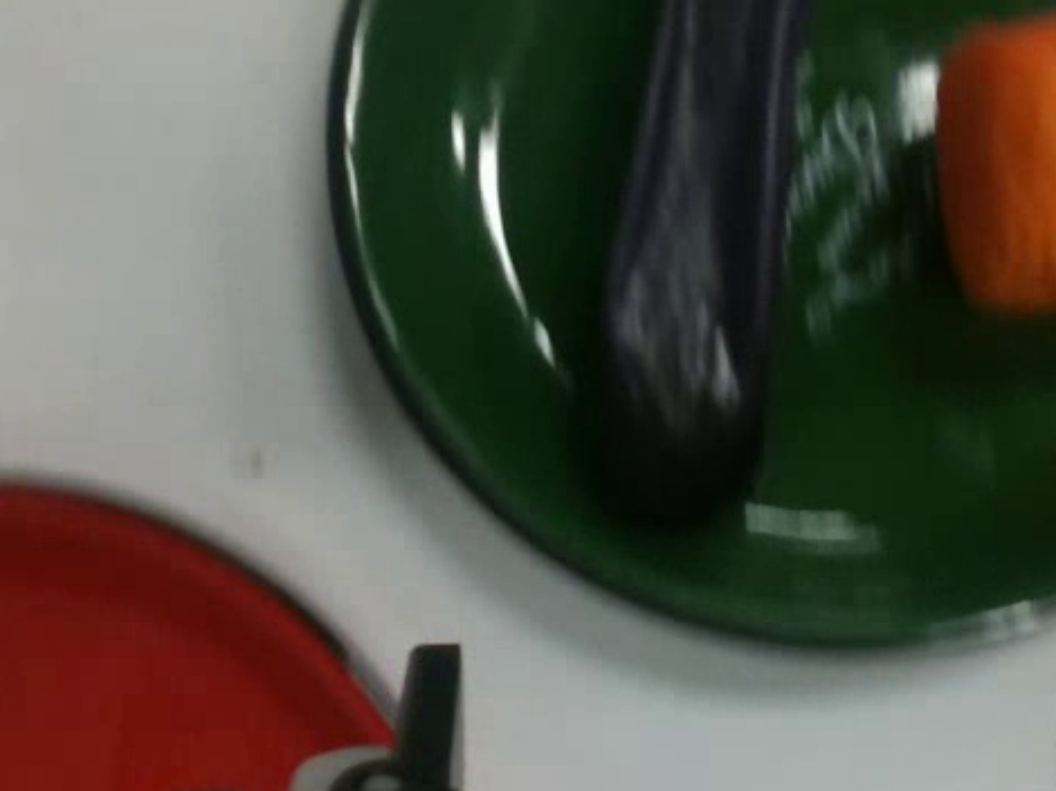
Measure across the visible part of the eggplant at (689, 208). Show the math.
Physical span ≈ 3.4 cm
Opposite edges: (620, 201), (785, 218)
Apparent span = sqrt((785 - 620)^2 + (218 - 201)^2) = 166 px
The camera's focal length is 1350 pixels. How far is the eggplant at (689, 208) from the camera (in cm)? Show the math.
Depth = focal length * physical span / apparent span = 1350 * 3.4 / 166 = 27.7 cm
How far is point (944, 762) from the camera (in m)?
0.299
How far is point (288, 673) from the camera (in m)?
0.302
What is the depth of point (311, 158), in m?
0.315
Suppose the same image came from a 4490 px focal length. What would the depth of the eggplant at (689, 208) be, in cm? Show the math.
Depth = focal length * physical span / apparent span = 4490 * 3.4 / 166 = 92.0 cm
